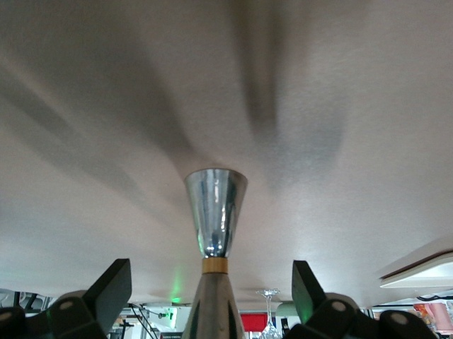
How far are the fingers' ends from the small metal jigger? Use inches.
2.1 in.
